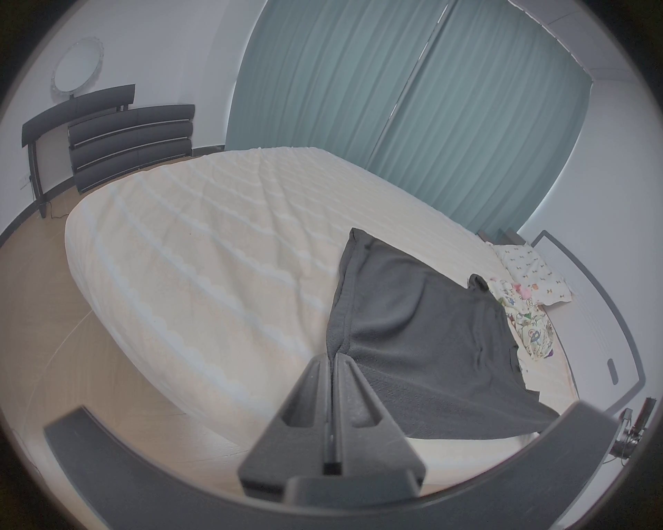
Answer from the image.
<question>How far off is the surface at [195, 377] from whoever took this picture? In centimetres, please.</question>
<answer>13.3 centimeters</answer>
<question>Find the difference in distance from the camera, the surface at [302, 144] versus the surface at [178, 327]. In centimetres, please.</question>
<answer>141.1 centimeters</answer>
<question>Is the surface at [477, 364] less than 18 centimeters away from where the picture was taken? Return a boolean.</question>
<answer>false</answer>
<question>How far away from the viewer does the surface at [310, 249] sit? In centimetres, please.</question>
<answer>32.7 centimeters</answer>
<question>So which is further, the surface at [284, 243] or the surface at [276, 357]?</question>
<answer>the surface at [284, 243]</answer>
